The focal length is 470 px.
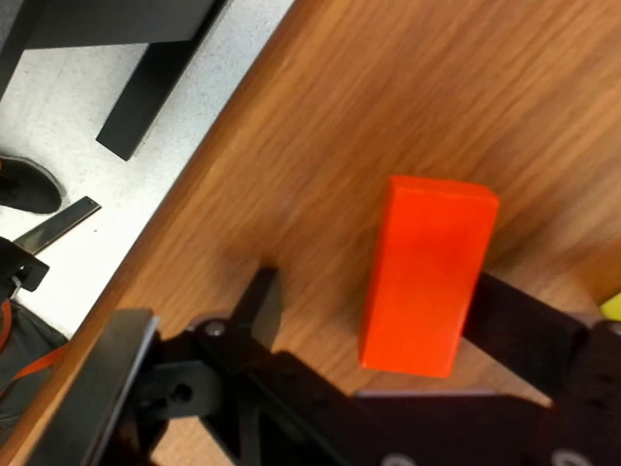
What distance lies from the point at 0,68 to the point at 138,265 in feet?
0.34

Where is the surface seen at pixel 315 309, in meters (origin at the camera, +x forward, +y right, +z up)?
(0.164, 0.002, -0.027)

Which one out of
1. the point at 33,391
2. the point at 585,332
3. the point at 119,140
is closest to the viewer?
the point at 585,332

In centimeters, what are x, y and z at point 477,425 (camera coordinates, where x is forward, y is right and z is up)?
(8.7, 3.0, -3.5)

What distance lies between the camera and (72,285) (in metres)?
1.05

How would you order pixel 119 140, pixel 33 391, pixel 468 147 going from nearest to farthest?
pixel 468 147 → pixel 119 140 → pixel 33 391

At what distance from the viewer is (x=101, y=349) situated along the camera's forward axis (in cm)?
10.2

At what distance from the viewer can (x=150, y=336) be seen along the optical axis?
4.26 inches

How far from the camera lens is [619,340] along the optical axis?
107mm

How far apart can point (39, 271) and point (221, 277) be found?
0.717 feet

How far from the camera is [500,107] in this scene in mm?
136

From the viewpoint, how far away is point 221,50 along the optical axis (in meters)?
0.84

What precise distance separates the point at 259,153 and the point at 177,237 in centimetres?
4.1

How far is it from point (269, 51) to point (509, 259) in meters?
0.10

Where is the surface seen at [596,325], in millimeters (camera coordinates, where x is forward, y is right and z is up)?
(114, 67, -22)

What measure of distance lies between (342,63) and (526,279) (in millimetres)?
90

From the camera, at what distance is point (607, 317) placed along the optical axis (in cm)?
15.3

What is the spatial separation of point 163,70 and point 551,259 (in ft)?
2.62

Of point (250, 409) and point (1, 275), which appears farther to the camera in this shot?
point (1, 275)

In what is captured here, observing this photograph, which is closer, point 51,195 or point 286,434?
point 286,434

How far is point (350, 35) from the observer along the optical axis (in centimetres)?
13.2

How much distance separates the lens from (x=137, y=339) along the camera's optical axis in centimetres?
10.5
